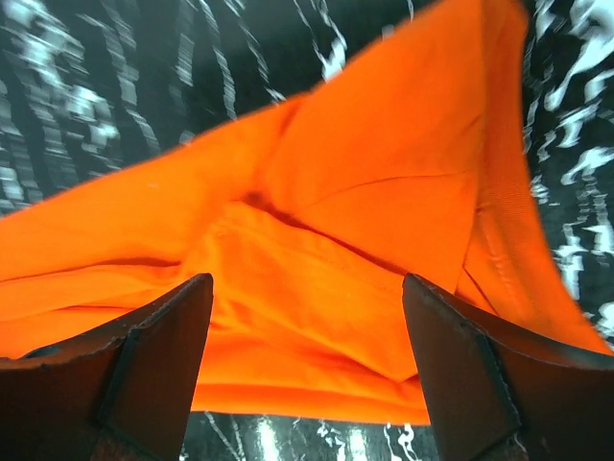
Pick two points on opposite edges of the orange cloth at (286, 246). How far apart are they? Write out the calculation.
True size ≈ 20.0 cm
Endpoints: (239, 121), (351, 419)
Apparent size = sqrt((351 - 239)^2 + (419 - 121)^2) = 318 px
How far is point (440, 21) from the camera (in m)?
0.176
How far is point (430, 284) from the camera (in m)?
0.130
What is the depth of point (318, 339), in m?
0.236
